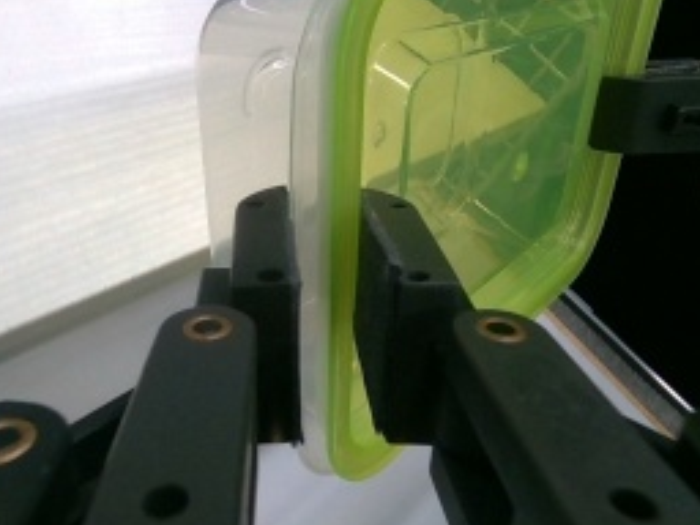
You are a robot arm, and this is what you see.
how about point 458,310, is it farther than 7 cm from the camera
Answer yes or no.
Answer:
Yes.
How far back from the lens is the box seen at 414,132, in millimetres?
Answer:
About 177 mm.
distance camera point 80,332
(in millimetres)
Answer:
About 353 mm.
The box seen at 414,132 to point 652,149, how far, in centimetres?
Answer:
About 7.6 cm.
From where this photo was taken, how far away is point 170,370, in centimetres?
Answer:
About 6.6 cm.
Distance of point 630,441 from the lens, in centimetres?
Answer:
About 6.0 cm.
